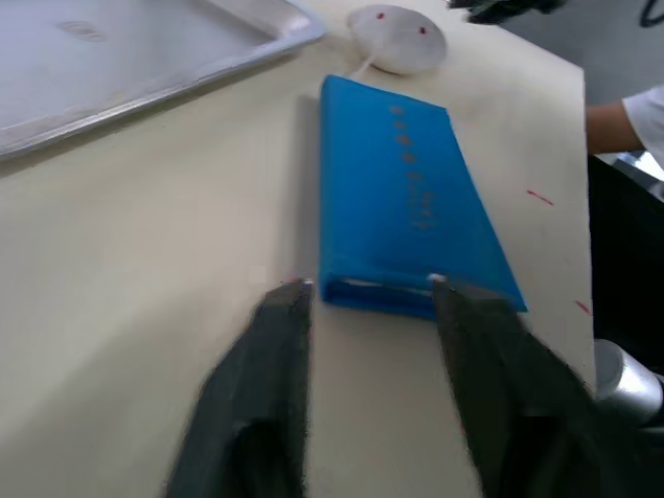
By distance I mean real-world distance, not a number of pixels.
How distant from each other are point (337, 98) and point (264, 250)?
0.125 metres

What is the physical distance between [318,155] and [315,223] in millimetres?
58

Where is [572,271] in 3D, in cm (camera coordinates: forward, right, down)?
(23.5, 13.9, 1.3)

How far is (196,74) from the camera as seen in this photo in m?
0.230

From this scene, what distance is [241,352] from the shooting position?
0.067m

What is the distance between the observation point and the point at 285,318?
73mm

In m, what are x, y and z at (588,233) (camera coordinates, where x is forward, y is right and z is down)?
(0.273, 0.172, -0.010)

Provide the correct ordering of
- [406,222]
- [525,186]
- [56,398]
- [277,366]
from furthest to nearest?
1. [525,186]
2. [406,222]
3. [56,398]
4. [277,366]

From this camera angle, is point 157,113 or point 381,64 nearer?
point 157,113

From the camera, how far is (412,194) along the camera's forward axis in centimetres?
20.1

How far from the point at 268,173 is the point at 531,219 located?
0.561 feet

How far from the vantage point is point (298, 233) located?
18.8cm

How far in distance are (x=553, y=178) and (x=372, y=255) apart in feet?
0.746

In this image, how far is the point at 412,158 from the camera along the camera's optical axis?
22.6cm

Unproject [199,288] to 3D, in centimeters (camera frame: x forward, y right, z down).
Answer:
(15.1, -4.9, 1.4)

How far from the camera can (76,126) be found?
0.566 ft

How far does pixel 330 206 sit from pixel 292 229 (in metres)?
0.021

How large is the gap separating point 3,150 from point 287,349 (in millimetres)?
150

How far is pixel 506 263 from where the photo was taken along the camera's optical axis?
18.6cm

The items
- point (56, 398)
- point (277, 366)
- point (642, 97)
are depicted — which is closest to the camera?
point (277, 366)

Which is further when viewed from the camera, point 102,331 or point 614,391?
point 614,391

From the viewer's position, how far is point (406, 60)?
33.7 cm

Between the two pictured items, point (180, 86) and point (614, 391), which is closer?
point (180, 86)
